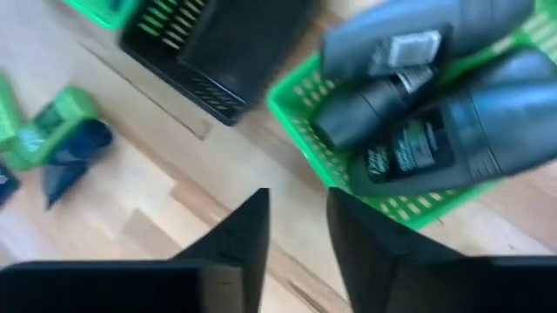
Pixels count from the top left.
- Please report the distance between the lens and the green tray at pixel <298, 94>.
- From the lens, the green tray at pixel <298, 94> is about 182 millimetres away.
- whats the distance gripper tips -> the black basket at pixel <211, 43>
- The black basket sits 185 millimetres from the gripper's fingertips.
- What vertical correction in the tool frame aligns the tool tip with the green tray at pixel <298, 94>?
- In the eye-in-hand camera, the up/down gap between the gripper's aim and the green tray at pixel <298, 94> is 28 millimetres up.
- Relative to my gripper, is the green bottle at pixel <41, 135> on the left or the right?
- To grasp the green bottle at pixel <41, 135>, the jaws have to slide left.
- How far to go forward till I'm level with the green bottle at pixel <41, 135>?
- Only counting the approach direction, the green bottle at pixel <41, 135> is forward of the fingertip plane by 148 millimetres.
